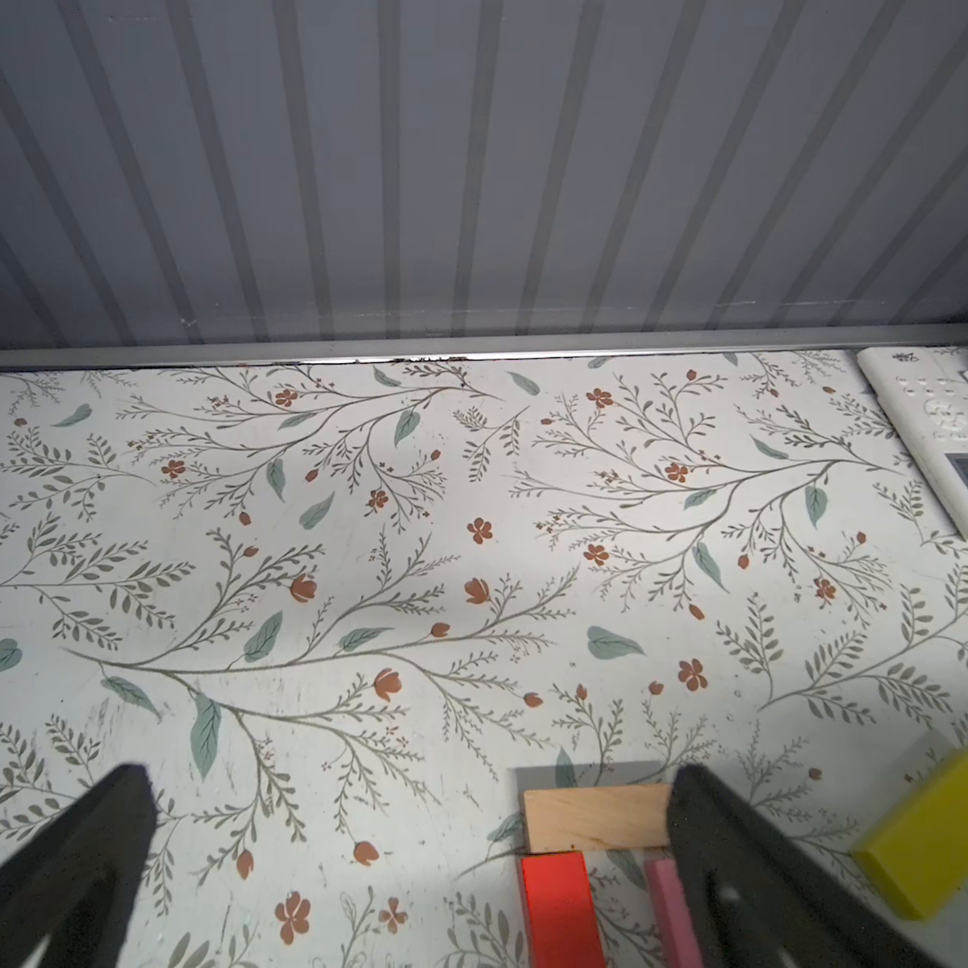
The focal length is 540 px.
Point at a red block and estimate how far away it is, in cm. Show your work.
Location: (561, 912)
Edges: (527, 916), (593, 908)
Span in the image = sqrt((593 - 527)**2 + (916 - 908)**2) = 66 px
True span ~ 2.9 cm
Distance from the camera = focal length * true span / span in the image = 540 * 2.9 / 66 = 23.7 cm
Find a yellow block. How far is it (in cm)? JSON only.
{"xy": [921, 852], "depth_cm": 25.1}
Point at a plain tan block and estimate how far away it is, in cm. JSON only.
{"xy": [598, 818], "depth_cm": 25.6}
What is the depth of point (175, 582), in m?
0.332
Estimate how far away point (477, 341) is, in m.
0.449
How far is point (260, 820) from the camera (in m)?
0.267
